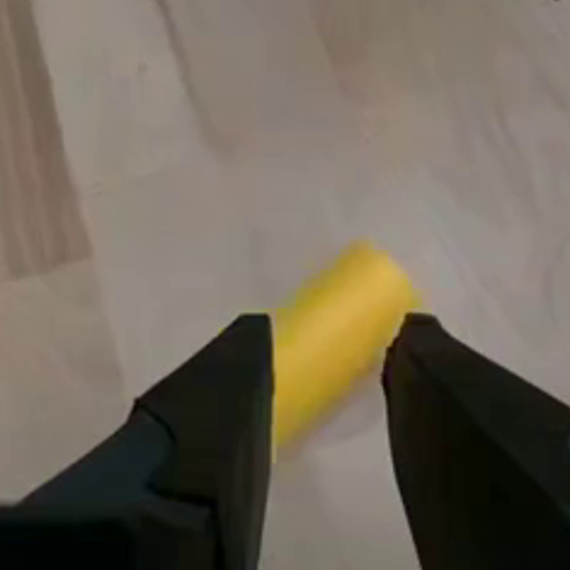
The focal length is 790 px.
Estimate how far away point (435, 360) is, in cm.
8.9
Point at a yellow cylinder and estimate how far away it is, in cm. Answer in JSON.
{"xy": [340, 321], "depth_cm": 22.4}
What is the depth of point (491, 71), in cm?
26.9
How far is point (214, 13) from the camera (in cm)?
28.0
